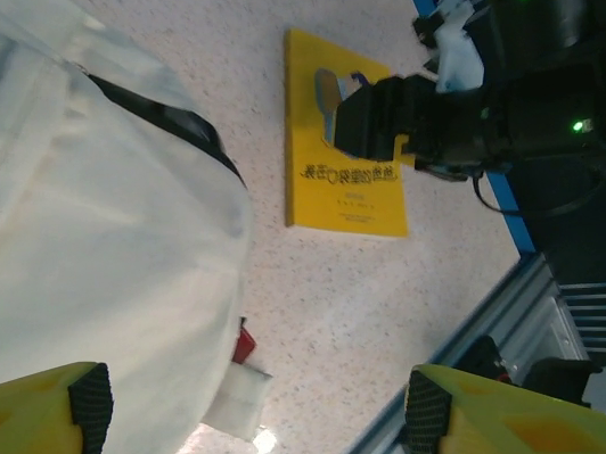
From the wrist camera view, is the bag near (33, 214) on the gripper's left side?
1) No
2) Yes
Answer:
2)
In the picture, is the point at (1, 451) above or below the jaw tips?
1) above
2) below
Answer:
2)
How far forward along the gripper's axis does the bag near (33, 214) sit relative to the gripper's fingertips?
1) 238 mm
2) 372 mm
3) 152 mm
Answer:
3)
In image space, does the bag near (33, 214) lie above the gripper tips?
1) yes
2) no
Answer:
1)
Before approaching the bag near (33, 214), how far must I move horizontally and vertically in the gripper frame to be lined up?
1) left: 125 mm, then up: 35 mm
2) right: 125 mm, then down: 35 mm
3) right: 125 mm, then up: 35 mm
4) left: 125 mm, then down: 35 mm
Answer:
4)
